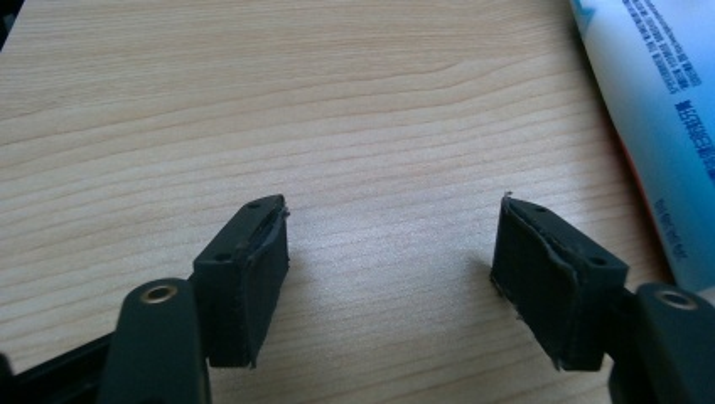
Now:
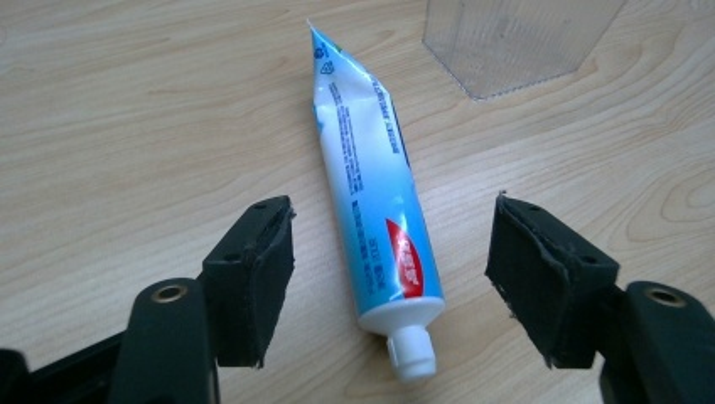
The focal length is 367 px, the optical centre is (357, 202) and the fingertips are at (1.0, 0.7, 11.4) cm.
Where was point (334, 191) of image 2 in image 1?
[619, 96]
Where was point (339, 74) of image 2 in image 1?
out of view
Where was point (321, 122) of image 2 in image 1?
[588, 7]
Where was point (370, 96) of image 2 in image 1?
out of view
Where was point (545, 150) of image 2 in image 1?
out of view
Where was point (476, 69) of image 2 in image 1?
out of view
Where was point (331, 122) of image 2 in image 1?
[610, 4]
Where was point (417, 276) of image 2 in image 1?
out of view
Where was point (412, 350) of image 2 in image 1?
out of view
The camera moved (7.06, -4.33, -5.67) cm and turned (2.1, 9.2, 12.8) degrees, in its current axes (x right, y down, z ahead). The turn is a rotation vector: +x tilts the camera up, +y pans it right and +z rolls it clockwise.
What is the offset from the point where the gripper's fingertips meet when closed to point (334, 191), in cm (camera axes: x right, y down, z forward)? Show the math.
Same point in image 1: (619, 96)
Lens distortion: small
With the camera's turn undone = (619, 96) rotated by (-2.1, -9.2, -12.8) degrees = (512, 75)
Disparity in x = 512 − 334 = 178 px
Pixels from centre = 512 − 357 = 155 px
Depth = (focal length × move right − pixels from centre × move ahead) / disparity = (367 × 7.06 − 155 × (-5.67)) / 178 = (2591.02 − (-878.85)) / 178 = 3469.87 / 178 = 19.5 cm
Right of the camera = (x − centre x) × depth / focal length = (334 − 357) × 19.5 / 367 = -1.2 cm
Down from the camera = (y − centre y) × depth / focal length = (191 − 202) × 19.5 / 367 = -0.6 cm
From the fingertips = (right, down, depth) − fingertips = (-1.2, -0.6, 19.5) − (1.0, 0.7, 11.4) = (-2.2, -1.3, 8.1) cm
Is that point where the fingertips would close? no
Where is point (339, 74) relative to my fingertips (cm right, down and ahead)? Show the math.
Same point in image 1: out of view, so can't triangulate
Depth by eye ≈ 21.2 cm
Right of the camera = (x − centre x) × depth / focal length = (339 − 357) × 21.2 / 367 = -1.0 cm
Down from the camera = (y − centre y) × depth / focal length = (74 − 202) × 21.2 / 367 = -7.4 cm
From the fingertips = (right, down, depth) − fingertips = (-1.0, -7.4, 21.2) − (1.0, 0.7, 11.4) = (-2.0, -8.1, 9.8) cm
Is that point where the fingertips would close? no
